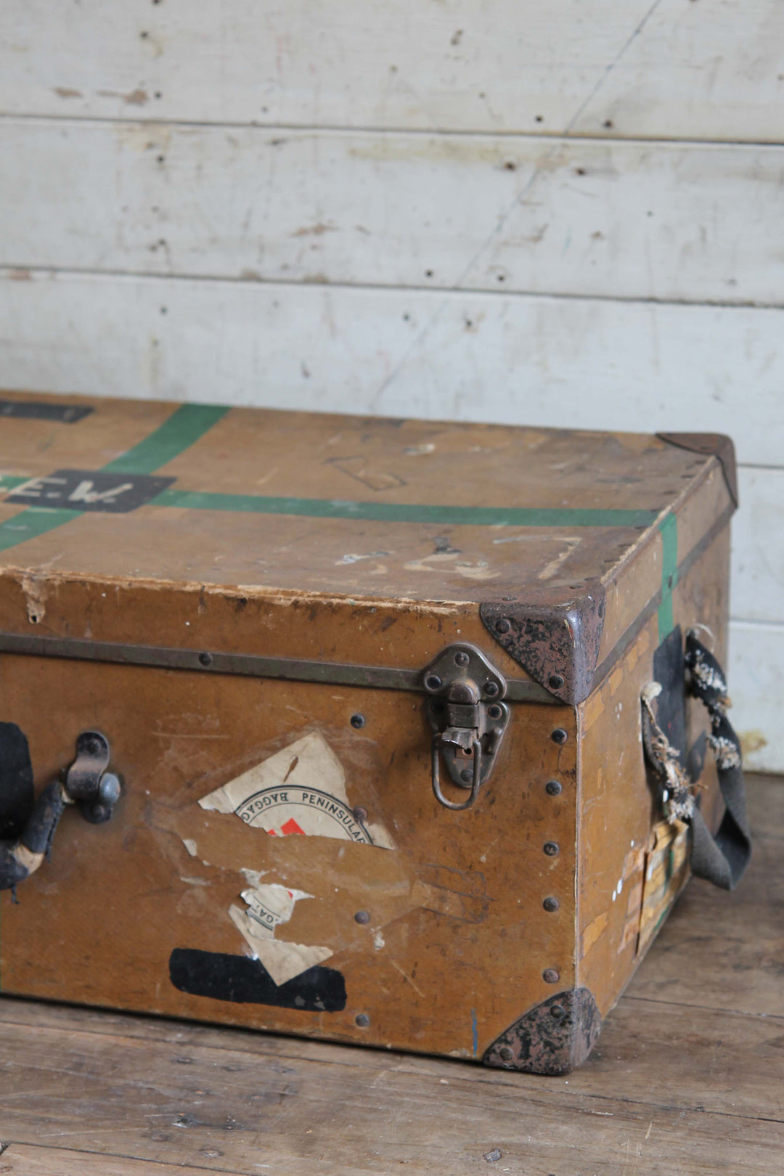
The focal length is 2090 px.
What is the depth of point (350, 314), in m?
1.848
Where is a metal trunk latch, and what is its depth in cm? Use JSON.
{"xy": [464, 718], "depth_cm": 130.1}
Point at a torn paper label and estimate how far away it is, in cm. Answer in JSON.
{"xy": [297, 795], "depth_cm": 135.5}
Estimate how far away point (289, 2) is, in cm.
177.4
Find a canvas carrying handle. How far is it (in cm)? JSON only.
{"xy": [729, 764], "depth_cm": 153.3}
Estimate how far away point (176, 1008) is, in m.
1.419
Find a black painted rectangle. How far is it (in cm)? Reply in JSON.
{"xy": [254, 981], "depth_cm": 139.5}
